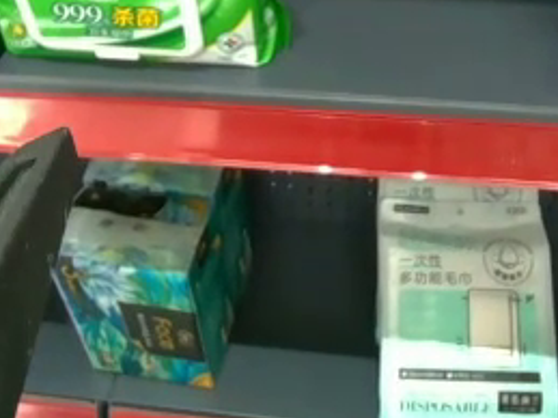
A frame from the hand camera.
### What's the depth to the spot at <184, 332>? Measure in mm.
The depth is 659mm.

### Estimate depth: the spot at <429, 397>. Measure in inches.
That's 26.6in.

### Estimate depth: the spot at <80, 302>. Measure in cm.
About 65.3cm from the camera.

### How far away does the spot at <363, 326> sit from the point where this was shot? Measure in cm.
77.8cm or so.

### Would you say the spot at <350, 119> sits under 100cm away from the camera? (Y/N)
Y.

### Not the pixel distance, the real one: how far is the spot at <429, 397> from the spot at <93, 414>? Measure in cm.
Estimated: 33.1cm.

